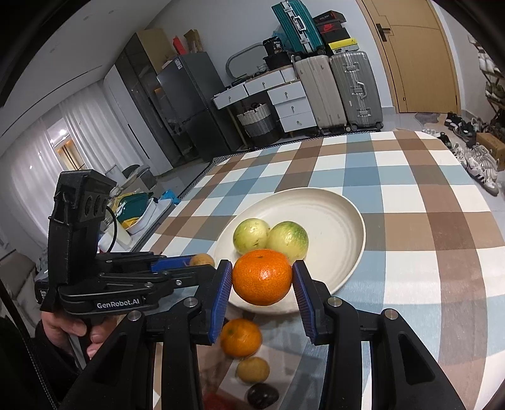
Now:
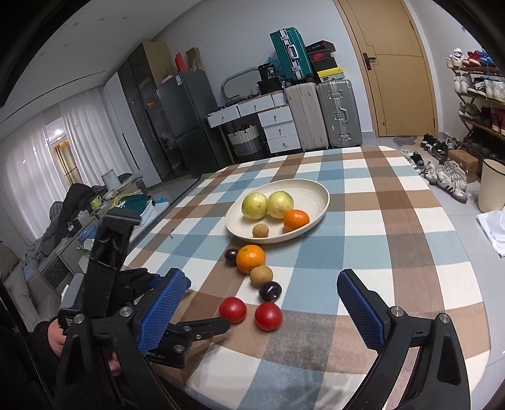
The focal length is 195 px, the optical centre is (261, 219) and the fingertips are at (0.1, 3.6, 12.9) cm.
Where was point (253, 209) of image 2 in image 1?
[247, 248]
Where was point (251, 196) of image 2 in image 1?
[246, 226]
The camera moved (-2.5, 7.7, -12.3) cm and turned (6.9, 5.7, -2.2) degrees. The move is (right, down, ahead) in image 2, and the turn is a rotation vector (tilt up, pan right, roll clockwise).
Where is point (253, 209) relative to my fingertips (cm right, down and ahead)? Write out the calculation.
Same point in image 1: (247, 248)
Lens distortion: small
Corrected for the turn = (247, 248) rotated by (-6.9, -5.7, 2.2) degrees = (225, 272)
Parallax in y = 272 - 209 = 63 px
Pixels from centre = 272 - 219 = 53 px
Depth = (focal length × move down - pixels from centre × move ahead) / parallax = (195 × 7.7 - 53 × (-12.3)) / 63 = (1501.5 - (-651.9)) / 63 = 2153.4 / 63 = 34.2 cm
Right of the camera = (x - centre x) × depth / focal length = (253 - 261) × 34.2 / 195 = -1.4 cm
Down from the camera = (y - centre y) × depth / focal length = (209 - 219) × 34.2 / 195 = -1.8 cm
Offset = (right, down, depth) - fingertips = (-1.4, -1.8, 34.2) - (0.1, 3.6, 12.9) = (-1.5, -5.4, 21.3) cm
Between the fingers? no
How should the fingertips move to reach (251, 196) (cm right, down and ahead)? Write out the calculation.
Same point in image 1: (246, 226)
Lens distortion: small
Corrected for the turn = (246, 226) rotated by (-6.9, -5.7, 2.2) degrees = (225, 249)
Parallax in y = 249 - 196 = 53 px
Pixels from centre = 249 - 219 = 30 px
Depth = (focal length × move down - pixels from centre × move ahead) / parallax = (195 × 7.7 - 30 × (-12.3)) / 53 = (1501.5 - (-369)) / 53 = 1870.5 / 53 = 35.3 cm
Right of the camera = (x - centre x) × depth / focal length = (251 - 261) × 35.3 / 195 = -1.8 cm
Down from the camera = (y - centre y) × depth / focal length = (196 - 219) × 35.3 / 195 = -4.2 cm
Offset = (right, down, depth) - fingertips = (-1.8, -4.2, 35.3) - (0.1, 3.6, 12.9) = (-1.9, -7.8, 22.4) cm
Between the fingers? no
